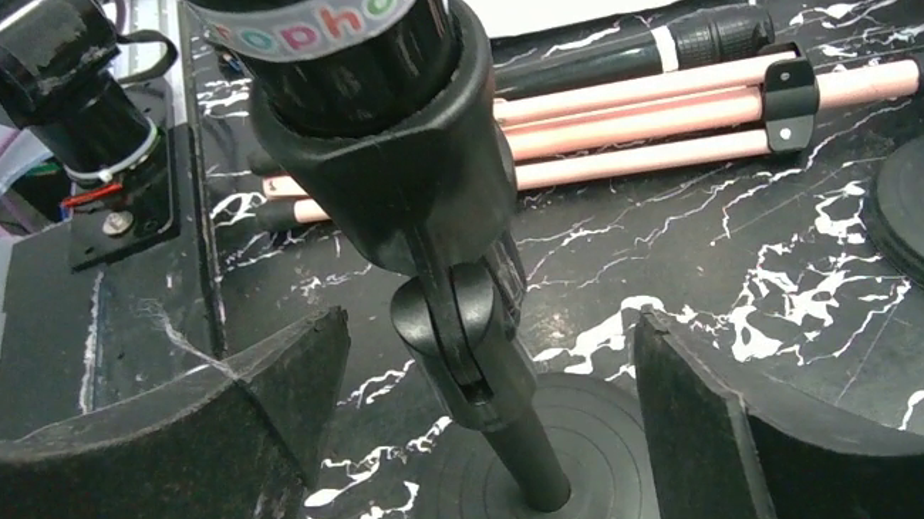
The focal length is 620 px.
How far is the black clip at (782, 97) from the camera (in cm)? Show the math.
True size ≈ 3.1 cm
Opposite edges: (762, 98), (819, 97)
Size in pixels = sqrt((819 - 762)^2 + (98 - 97)^2) = 57 px
Distance = focal length * true size / size in pixels = 620 * 3.1 / 57 = 33.7 cm
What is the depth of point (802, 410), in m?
0.08
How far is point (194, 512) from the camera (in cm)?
8.0
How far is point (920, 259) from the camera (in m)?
0.28
